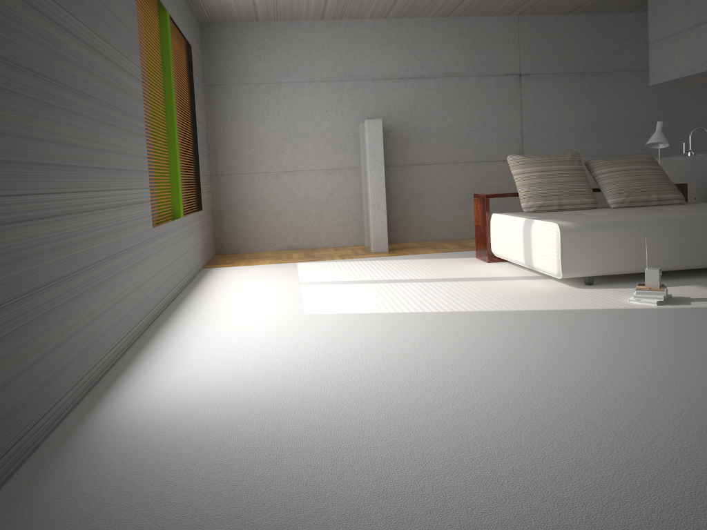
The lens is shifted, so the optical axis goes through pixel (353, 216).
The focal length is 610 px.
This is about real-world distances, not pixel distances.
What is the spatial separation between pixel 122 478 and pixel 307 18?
23.6 ft

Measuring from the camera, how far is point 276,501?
1.85 meters

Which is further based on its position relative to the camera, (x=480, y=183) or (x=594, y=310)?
(x=480, y=183)

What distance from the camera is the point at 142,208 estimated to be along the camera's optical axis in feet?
13.9

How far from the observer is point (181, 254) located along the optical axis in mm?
5673

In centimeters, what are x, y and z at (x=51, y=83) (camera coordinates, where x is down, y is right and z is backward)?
(-58, -132, -267)

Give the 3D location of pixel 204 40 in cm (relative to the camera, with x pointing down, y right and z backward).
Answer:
(-237, -202, -824)

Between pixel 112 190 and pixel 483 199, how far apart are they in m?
3.98

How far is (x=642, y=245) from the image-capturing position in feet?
15.9

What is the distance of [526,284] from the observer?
5078 mm

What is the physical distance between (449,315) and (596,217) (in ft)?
6.31

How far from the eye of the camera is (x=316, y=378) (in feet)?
9.72

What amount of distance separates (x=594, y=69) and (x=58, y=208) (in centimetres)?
812

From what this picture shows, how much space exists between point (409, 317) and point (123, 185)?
2.04m

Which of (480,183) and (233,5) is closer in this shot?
(233,5)

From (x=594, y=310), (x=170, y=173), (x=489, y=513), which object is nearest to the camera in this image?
(x=489, y=513)

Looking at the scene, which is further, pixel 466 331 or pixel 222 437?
pixel 466 331

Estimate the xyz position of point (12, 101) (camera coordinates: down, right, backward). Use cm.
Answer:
(-43, -127, -228)

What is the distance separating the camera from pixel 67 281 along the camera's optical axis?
2.73m

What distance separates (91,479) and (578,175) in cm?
541

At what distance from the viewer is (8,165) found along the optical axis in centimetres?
221

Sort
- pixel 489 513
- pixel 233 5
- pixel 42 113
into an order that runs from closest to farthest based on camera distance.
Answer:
pixel 489 513 < pixel 42 113 < pixel 233 5

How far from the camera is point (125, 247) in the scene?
3733mm
